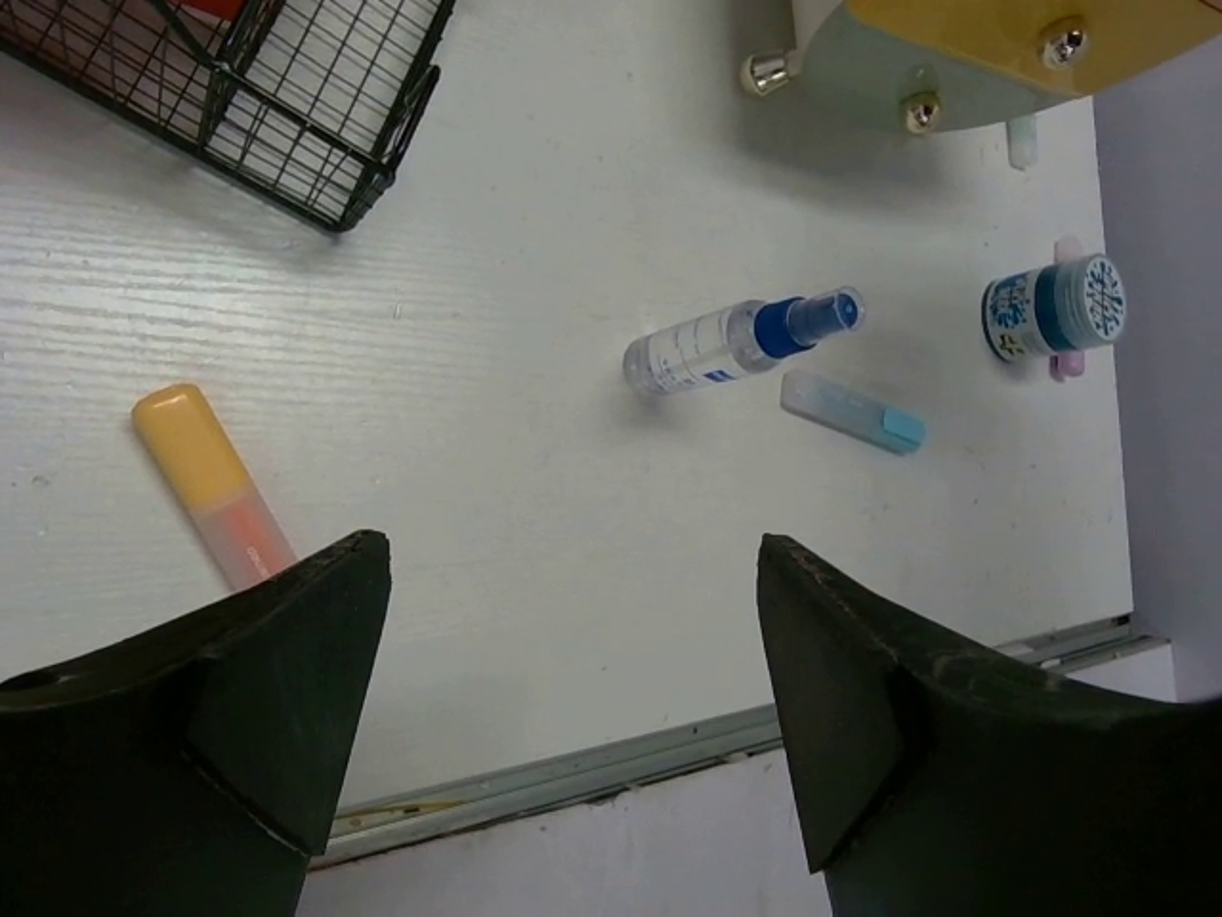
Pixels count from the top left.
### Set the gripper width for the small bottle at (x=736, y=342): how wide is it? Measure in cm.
3.0 centimetres

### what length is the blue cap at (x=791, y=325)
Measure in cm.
4.3 centimetres

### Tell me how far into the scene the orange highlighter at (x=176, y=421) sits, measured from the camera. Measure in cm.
26.0 centimetres

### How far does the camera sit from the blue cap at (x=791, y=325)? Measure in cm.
29.2 centimetres

